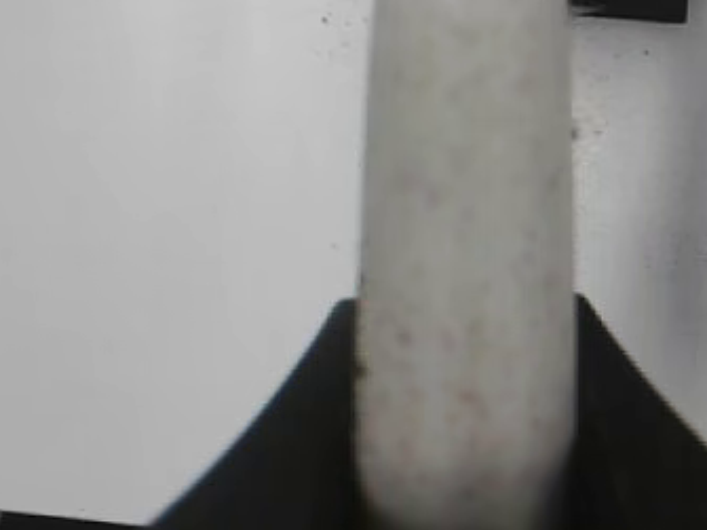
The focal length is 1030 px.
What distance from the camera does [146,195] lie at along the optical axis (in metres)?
0.306

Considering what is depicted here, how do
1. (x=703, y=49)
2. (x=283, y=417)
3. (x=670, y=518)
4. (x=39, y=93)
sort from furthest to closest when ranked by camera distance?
(x=39, y=93) > (x=703, y=49) > (x=283, y=417) > (x=670, y=518)

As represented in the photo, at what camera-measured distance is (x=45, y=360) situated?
32.3 cm

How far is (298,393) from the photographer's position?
0.100m

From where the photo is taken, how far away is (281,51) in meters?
0.290

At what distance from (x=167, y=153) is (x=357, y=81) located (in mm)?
59

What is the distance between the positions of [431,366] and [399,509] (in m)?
0.013

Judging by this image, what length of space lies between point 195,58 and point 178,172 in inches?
1.30

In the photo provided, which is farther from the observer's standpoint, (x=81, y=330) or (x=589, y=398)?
(x=81, y=330)

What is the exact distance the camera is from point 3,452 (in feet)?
1.091

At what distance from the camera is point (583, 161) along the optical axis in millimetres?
282

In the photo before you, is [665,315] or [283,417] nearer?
[283,417]

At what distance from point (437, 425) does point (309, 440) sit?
11mm

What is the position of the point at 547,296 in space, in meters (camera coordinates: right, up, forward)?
(0.017, -0.003, 0.088)

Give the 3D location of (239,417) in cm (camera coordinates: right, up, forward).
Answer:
(-3.3, -4.4, 31.7)

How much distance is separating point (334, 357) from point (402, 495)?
0.067 feet

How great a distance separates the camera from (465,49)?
8.4 cm

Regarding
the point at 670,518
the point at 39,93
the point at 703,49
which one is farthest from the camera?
the point at 39,93

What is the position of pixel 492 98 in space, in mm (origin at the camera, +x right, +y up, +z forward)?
(11, 14, 85)

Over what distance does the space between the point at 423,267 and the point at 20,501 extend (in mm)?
278

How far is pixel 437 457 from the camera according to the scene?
8.8cm

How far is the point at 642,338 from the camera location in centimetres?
29.1

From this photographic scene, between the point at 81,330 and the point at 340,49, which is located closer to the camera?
the point at 340,49
